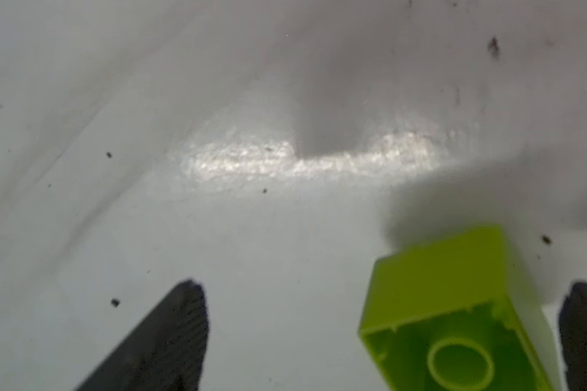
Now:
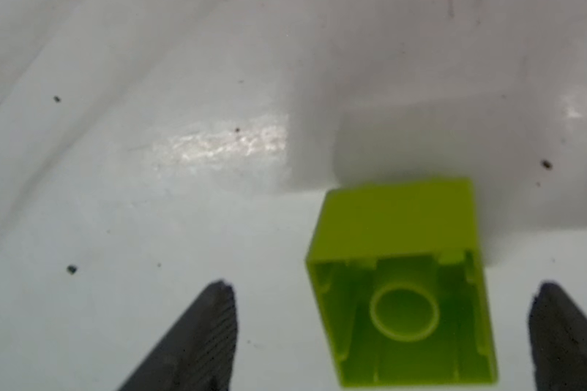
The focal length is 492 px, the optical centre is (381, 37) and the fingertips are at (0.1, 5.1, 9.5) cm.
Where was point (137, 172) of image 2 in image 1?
[176, 221]
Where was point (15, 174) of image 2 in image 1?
[70, 216]
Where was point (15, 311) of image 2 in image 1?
[64, 335]
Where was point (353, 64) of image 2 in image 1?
[370, 140]
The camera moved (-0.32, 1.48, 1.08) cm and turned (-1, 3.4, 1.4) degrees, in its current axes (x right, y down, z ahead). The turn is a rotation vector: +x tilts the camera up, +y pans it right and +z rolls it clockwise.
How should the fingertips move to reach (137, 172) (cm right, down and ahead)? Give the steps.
Match in image 1: (176, 221)
Lens distortion: small
Without the rotation = (176, 221) rotated by (1, -3.4, -1.4) degrees = (147, 221)
Parallax in y = 221 − 172 = 49 px
Pixels from centre = 221 − 37 = 184 px
Depth = (focal length × move down − pixels from centre × move ahead) ÷ parallax = (492 × 1.48 − 184 × 1.08) ÷ 49 = (728.16 − 198.72) ÷ 49 = 529.44 ÷ 49 = 10.8 cm
Right of the camera ≈ -5.4 cm
Down from the camera ≈ 2.8 cm
Offset = (right, down, depth) − fingertips = (-5.4, 2.8, 10.8) − (0.1, 5.1, 9.5) = (-5.5, -2.3, 1.3) cm
Would the fingertips close on that exact spot? no
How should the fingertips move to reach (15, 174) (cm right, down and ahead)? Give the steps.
Match in image 1: (70, 216)
Lens distortion: small
Without the rotation = (70, 216) rotated by (1, -3.4, -1.4) degrees = (34, 221)
Parallax in y = 221 − 174 = 47 px
Pixels from centre = 221 − 37 = 184 px
Depth = (focal length × move down − pixels from centre × move ahead) ÷ parallax = (492 × 1.48 − 184 × 1.08) ÷ 47 = (728.16 − 198.72) ÷ 47 = 529.44 ÷ 47 = 11.3 cm
Right of the camera ≈ -8.4 cm
Down from the camera ≈ 2.9 cm
Offset = (right, down, depth) − fingertips = (-8.4, 2.9, 11.3) − (0.1, 5.1, 9.5) = (-8.5, -2.2, 1.8) cm
Would the fingertips close on that exact spot? no
